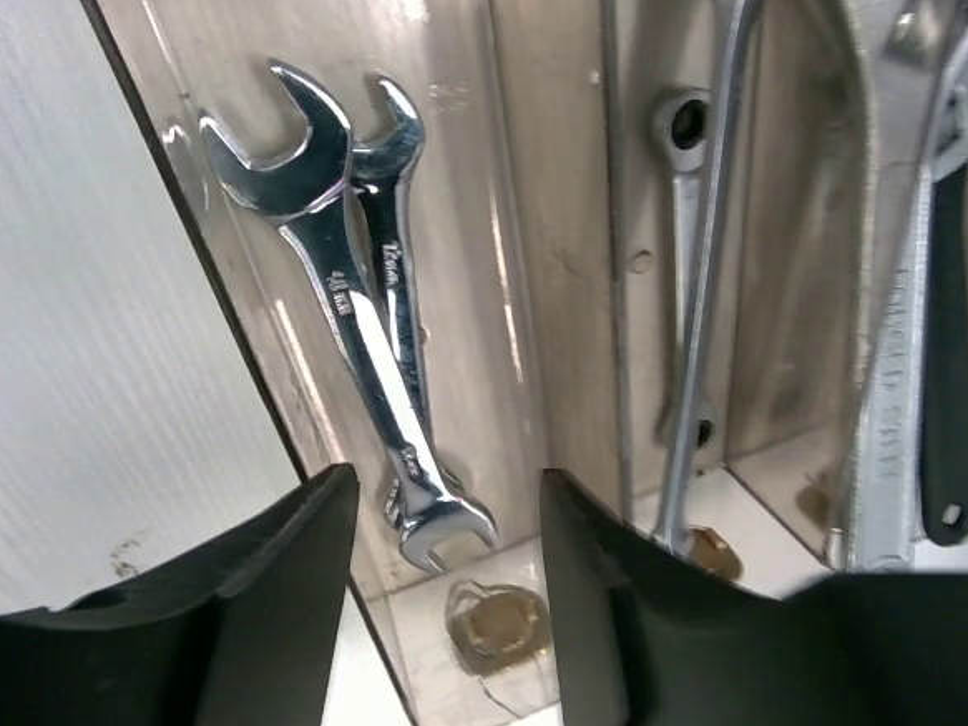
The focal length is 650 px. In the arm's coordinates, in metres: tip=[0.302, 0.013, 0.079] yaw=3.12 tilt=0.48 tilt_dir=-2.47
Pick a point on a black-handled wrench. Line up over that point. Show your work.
Black-handled wrench: pixel (942, 346)
Where the gripper would land: (386, 371)
Error right in the image ≈ 0.174 m
Error up in the image ≈ -0.002 m
Image right, in the arm's axes = (cos(yaw), sin(yaw)) = (cos(3.12), sin(3.12)) = (-1.000, 0.022)
Image up, in the arm's axes = (-sin(yaw), cos(yaw)) = (-0.022, -1.000)
Move = error right × image right + error up × image up = 0.174 × (-1.000, 0.022) + (-0.002) × (-0.022, -1.000) = (-0.174, 0.006) m
Target = tip + move = (0.302, 0.013) + (-0.174, 0.006) = (0.128, 0.019) m
Length of the move = √((-0.174)² + 0.006²) = 0.174 m
Lined up to begin with (within 0.02 m)? 0.174 ≥ 0.02, so no
